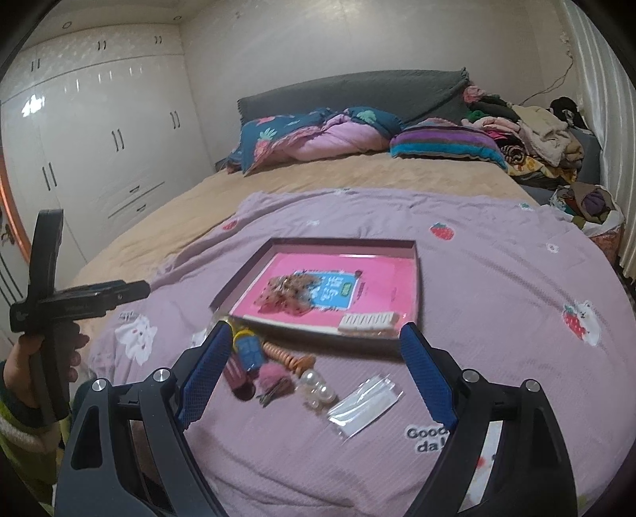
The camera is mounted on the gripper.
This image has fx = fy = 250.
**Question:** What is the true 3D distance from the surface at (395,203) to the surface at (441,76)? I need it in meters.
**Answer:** Around 1.767 meters, point to point.

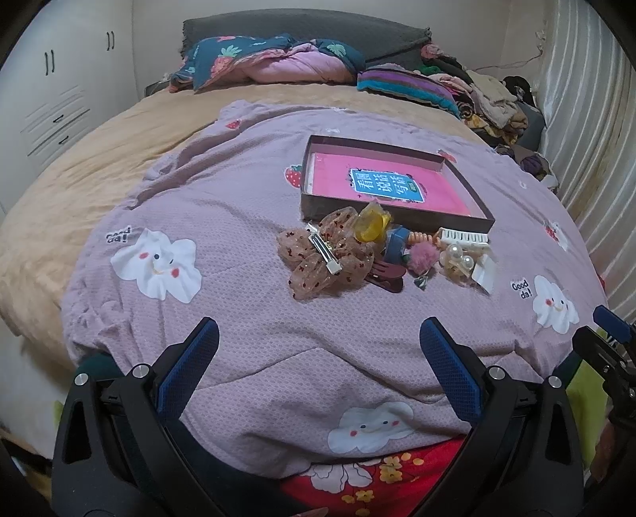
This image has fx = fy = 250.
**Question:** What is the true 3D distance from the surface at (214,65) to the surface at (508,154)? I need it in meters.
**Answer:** Around 1.983 meters, point to point.

